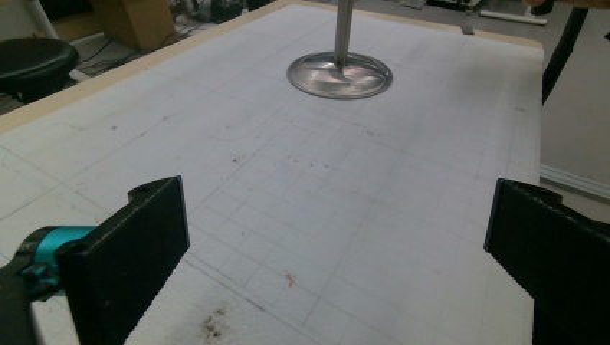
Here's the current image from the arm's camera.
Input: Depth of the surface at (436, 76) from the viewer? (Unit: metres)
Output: 0.447 metres
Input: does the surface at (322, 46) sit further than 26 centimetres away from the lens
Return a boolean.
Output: true
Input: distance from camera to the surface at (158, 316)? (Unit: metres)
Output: 0.195 metres
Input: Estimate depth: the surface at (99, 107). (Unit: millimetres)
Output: 383 millimetres
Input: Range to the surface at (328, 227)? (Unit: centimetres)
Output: 24.9 centimetres
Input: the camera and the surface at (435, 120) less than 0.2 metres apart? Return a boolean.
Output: false
